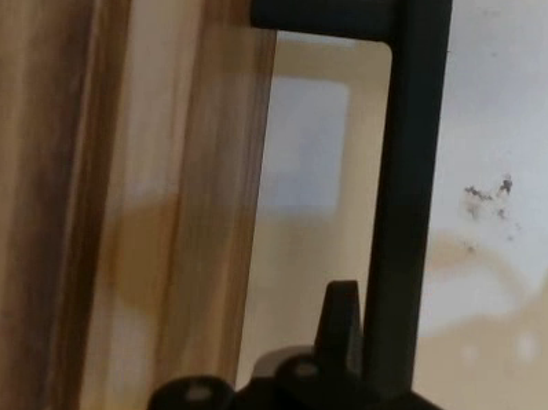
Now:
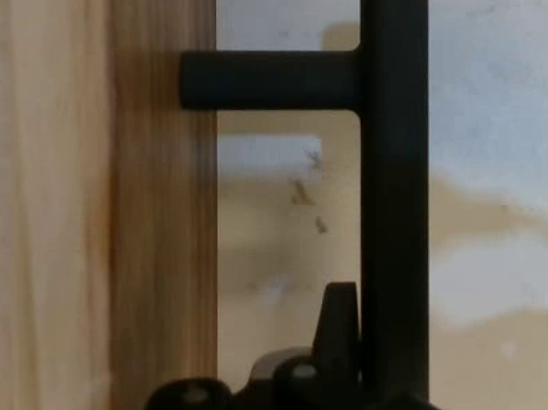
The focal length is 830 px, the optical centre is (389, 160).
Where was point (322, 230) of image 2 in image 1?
out of view
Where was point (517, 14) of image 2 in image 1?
out of view
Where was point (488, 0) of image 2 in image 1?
out of view
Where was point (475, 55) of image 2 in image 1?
out of view
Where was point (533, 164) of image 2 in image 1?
out of view
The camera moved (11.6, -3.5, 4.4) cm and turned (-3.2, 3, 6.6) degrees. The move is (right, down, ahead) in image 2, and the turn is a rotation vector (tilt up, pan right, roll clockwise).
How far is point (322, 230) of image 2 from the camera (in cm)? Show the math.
Match in image 1: out of view, so can't triangulate
Depth ≈ 25.6 cm
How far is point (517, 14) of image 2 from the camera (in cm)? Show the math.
Match in image 1: out of view, so can't triangulate
Depth ≈ 25.8 cm
